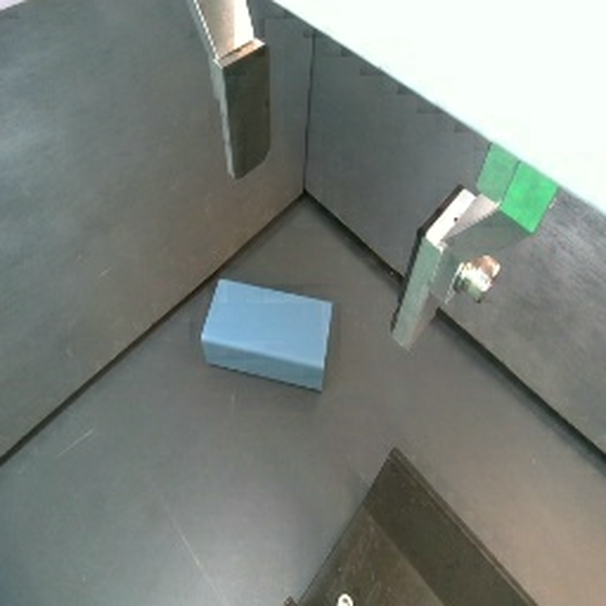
Q1. What depth would a depth sensor at the camera report for the block near [268, 334]?
A1. The block near [268, 334] sits 29.8 centimetres from the camera.

Q2. Which of the surface at [316, 102] or the surface at [84, 299] is the shorter distance from the camera?
A2. From the camera's viewpoint, the closer of the surface at [316, 102] and the surface at [84, 299] is the surface at [84, 299].

Q3. Does the surface at [562, 230] or the surface at [432, 325] sit farther from the camera?
A3. Of the surface at [562, 230] and the surface at [432, 325], the camera is farther from the surface at [432, 325].

Q4. What depth would a depth sensor at the camera report for the surface at [138, 98]?
A4. The estimated depth of the surface at [138, 98] from the camera is 31.4 centimetres.

Q5. Along the viewing direction, how far away is the surface at [318, 152]?
A5. The depth at the surface at [318, 152] is 40.0 centimetres.

Q6. Estimate how far from the lens the surface at [114, 252] is.
A6. From the look of it, the surface at [114, 252] is 31.1 centimetres from the camera.

Q7. Can you measure the surface at [84, 299] to the block near [268, 334]?
A7. distance from the surface at [84, 299] to the block near [268, 334] is roughly 15.3 centimetres

Q8. Estimate the real-world distance between the surface at [114, 252] and the surface at [432, 325].
A8. The segment joining the surface at [114, 252] and the surface at [432, 325] has a length of 28.3 centimetres.

